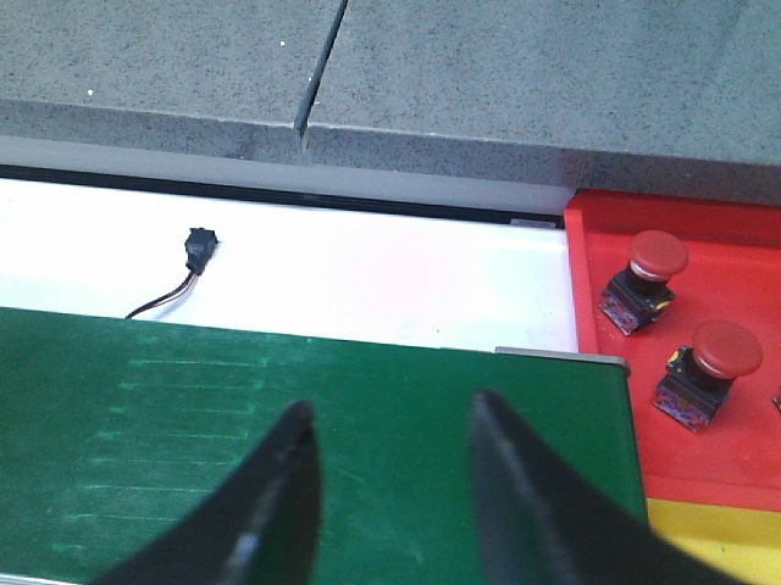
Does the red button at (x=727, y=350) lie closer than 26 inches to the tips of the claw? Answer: Yes.
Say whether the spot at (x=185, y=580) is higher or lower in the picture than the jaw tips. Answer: Lower.
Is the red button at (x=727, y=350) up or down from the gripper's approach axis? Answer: Down.
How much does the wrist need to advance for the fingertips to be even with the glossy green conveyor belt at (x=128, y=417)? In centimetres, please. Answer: 18.4 centimetres.
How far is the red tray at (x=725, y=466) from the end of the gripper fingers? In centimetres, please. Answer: 35.4 centimetres.
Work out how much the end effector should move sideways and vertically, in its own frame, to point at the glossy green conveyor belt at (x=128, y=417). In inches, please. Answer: 5.7 inches left; 4.6 inches down.
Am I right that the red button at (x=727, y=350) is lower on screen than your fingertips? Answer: No.
